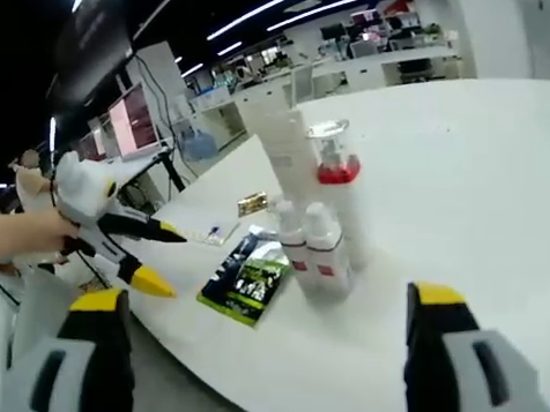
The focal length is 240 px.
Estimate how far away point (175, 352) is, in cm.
22.8
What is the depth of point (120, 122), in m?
0.804
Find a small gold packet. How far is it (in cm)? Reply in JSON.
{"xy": [252, 203], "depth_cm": 49.0}
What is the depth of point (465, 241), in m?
0.208
